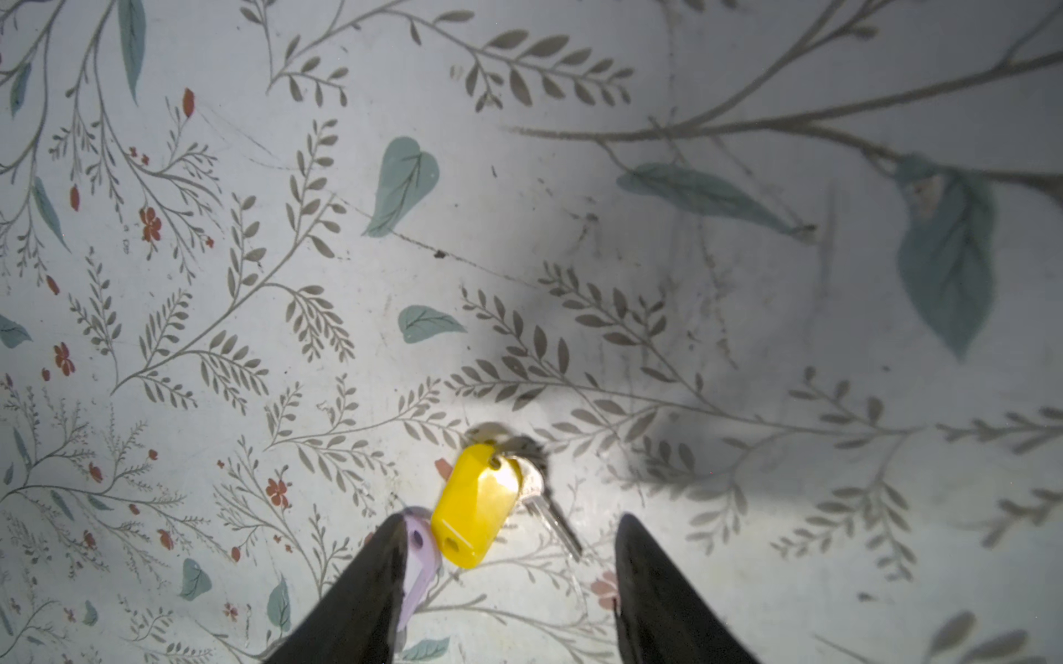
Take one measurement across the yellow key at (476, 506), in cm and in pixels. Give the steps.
Real span ≈ 2.2 cm
Edges: (444, 488), (504, 522)
Span in the image = √((504 - 444)² + (522 - 488)²) = 69 px
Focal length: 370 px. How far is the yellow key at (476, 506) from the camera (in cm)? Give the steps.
Depth = focal length × real span / span in the image = 370 × 2.2 / 69 = 11.8 cm
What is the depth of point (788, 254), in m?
0.084
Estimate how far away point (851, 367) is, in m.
0.085
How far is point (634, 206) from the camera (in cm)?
9.2
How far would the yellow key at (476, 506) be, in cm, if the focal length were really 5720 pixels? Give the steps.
Depth = focal length × real span / span in the image = 5720 × 2.2 / 69 = 182.4 cm
